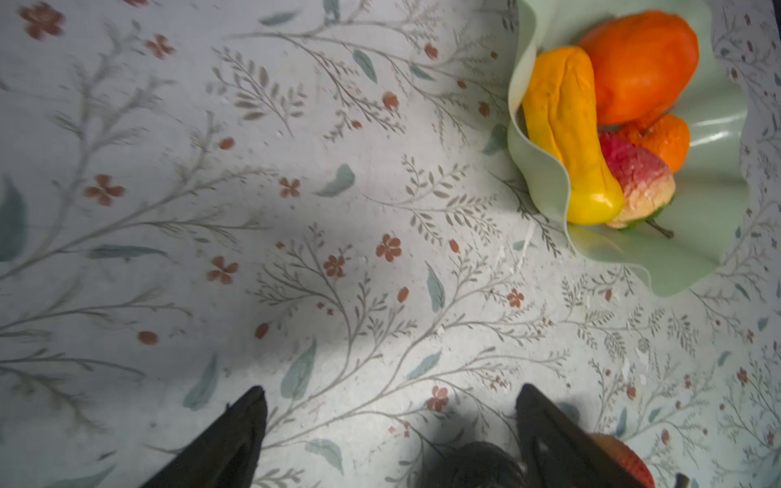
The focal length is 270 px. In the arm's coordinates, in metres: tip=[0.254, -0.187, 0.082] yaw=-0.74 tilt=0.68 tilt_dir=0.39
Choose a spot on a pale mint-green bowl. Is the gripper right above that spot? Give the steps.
Pale mint-green bowl: at (706, 209)
Going straight down, the gripper lands at: (347, 353)
Error right in the picture ≈ 0.274 m
Error up in the picture ≈ 0.092 m
Picture right, in the arm's axes = (cos(yaw), sin(yaw)) = (cos(-0.74), sin(-0.74)) = (0.738, -0.674)
Picture up, in the arm's axes = (-sin(yaw), cos(yaw)) = (0.674, 0.738)
Move = error right × picture right + error up × picture up = 0.274 × (0.738, -0.674) + 0.092 × (0.674, 0.738) = (0.264, -0.117) m
Goal = tip + move = (0.254, -0.187) + (0.264, -0.117) = (0.518, -0.304) m
Length of the move = √(0.264² + (-0.117)²) = 0.289 m
Lined up (within 0.02 m)? 0.289 ≥ 0.02, so no
